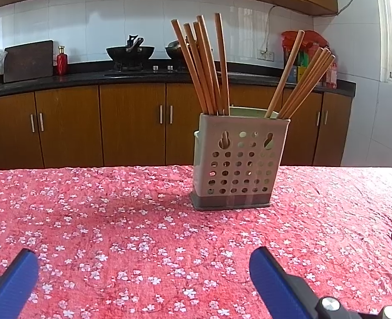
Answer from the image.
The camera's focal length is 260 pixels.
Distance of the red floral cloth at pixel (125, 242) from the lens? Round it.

Around 0.29m

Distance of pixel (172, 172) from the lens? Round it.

Around 0.49m

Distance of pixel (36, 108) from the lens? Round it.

Around 1.22m

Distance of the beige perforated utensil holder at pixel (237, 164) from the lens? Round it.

Around 0.36m

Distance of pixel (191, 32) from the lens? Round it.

Around 0.25m

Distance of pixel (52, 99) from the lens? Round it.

Around 1.23m

